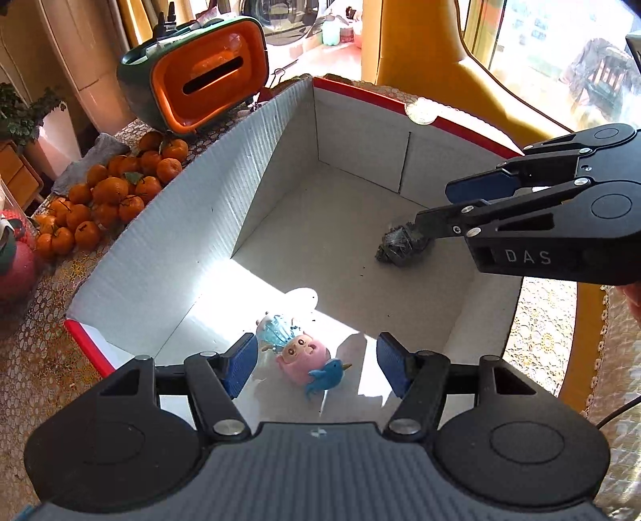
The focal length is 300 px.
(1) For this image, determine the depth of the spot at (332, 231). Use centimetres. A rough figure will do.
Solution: 28
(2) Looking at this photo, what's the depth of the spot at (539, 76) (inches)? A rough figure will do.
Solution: 50
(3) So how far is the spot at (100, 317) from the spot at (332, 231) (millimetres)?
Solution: 210
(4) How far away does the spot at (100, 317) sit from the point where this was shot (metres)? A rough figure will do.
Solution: 0.16
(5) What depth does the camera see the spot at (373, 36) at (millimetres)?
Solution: 617
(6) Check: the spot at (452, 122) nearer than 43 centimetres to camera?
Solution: Yes.
